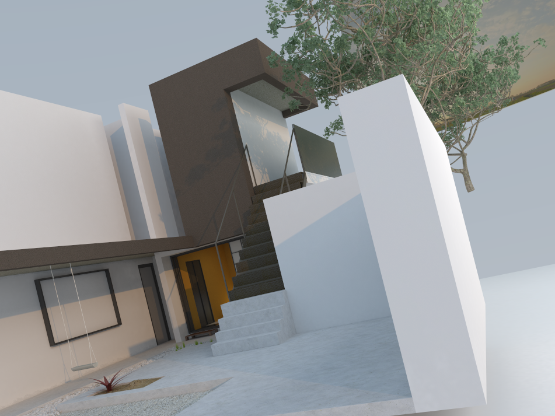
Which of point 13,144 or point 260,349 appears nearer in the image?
point 260,349

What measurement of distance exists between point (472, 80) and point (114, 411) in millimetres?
12694

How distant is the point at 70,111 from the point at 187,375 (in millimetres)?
7632

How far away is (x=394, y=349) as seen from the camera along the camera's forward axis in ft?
17.4

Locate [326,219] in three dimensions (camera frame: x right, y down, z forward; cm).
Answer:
(76, 18, 804)

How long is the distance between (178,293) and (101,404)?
18.6 feet

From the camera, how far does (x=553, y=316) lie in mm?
8291

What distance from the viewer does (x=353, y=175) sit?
789 cm

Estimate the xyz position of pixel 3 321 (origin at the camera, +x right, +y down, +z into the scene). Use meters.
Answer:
(-4.73, 1.96, 8.78)

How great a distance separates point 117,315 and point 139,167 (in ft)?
11.5

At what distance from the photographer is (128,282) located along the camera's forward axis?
474 inches

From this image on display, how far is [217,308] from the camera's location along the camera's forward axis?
45.2 ft

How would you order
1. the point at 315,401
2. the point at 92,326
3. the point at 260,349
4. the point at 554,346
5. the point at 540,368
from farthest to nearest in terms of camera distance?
the point at 92,326, the point at 260,349, the point at 554,346, the point at 540,368, the point at 315,401

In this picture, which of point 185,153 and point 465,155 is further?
point 465,155

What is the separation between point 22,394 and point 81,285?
2578mm

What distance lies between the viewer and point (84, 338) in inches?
406

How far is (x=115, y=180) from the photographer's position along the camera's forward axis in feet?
41.6

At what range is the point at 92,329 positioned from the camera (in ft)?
34.6

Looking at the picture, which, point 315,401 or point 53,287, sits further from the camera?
point 53,287

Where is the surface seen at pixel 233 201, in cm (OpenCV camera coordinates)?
(-94, -13, 1103)

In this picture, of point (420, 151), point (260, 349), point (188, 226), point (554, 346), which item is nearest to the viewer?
point (420, 151)

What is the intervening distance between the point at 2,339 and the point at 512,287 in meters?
11.0

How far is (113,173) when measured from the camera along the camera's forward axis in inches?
500
